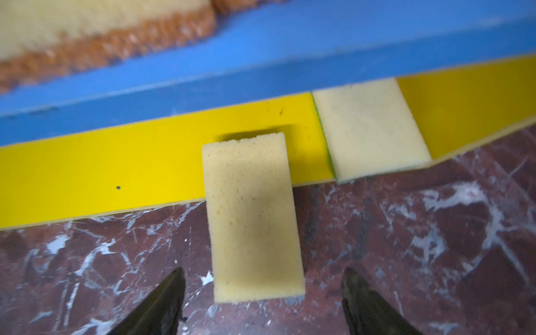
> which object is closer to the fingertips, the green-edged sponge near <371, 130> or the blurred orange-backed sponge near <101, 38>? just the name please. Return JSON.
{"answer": "blurred orange-backed sponge"}
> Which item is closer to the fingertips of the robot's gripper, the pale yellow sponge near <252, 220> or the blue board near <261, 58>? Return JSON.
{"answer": "pale yellow sponge"}
